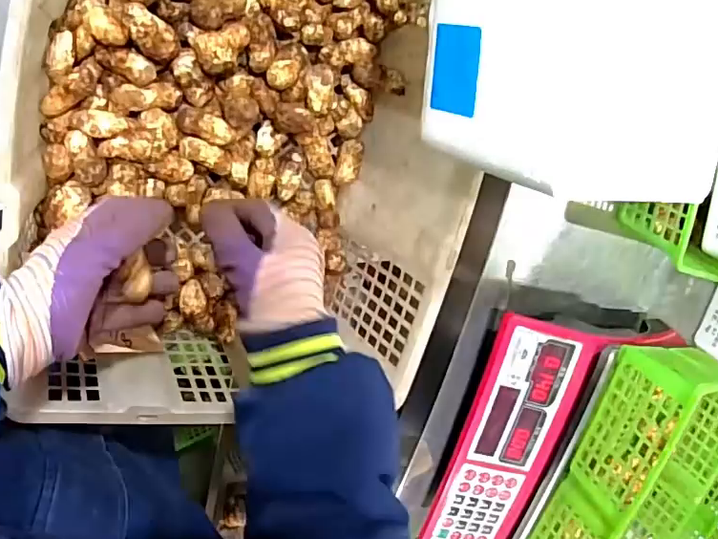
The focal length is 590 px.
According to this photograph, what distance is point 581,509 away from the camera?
0.543 meters

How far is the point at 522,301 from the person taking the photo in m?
0.614

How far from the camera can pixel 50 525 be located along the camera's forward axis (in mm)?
288

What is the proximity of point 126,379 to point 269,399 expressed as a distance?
0.141 m

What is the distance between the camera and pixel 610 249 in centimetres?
64.7

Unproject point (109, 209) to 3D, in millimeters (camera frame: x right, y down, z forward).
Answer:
(-166, -46, 374)

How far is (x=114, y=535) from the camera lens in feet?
1.027

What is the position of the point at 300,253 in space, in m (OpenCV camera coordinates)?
(-0.040, -0.011, 0.410)

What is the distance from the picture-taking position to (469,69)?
0.357 m

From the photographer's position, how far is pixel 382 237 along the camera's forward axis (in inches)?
22.07

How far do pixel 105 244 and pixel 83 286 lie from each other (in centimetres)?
2.9

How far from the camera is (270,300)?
1.282 ft

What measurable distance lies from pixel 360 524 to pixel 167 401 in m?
0.183

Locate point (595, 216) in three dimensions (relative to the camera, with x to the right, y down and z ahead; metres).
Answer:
(0.262, -0.068, 0.613)

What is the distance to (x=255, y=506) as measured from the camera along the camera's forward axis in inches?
14.30
